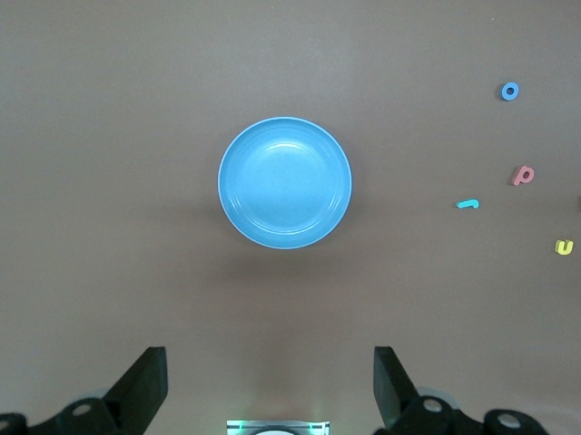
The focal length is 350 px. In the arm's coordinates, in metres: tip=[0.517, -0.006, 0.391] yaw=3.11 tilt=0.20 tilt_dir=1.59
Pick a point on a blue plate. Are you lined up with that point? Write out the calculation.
Blue plate: pixel (283, 181)
Going straight down, the gripper lands at: (283, 188)
Offset right in the image ≈ 0.002 m
Offset up in the image ≈ 0.010 m
Image right, in the arm's axes = (cos(yaw), sin(yaw)) = (cos(3.11), sin(3.11)) = (-1.000, 0.032)
Image up, in the arm's axes = (-sin(yaw), cos(yaw)) = (-0.032, -1.000)
Move = offset right × image right + offset up × image up = 0.002 × (-1.000, 0.032) + 0.010 × (-0.032, -1.000) = (-0.002, -0.010) m
Target = tip + move = (0.517, -0.006) + (-0.002, -0.010) = (0.515, -0.016) m
Distance to move = √((-0.002)² + (-0.010)²) = 0.010 m
Lined up (within 0.02 m)? 0.010 < 0.02, so yes
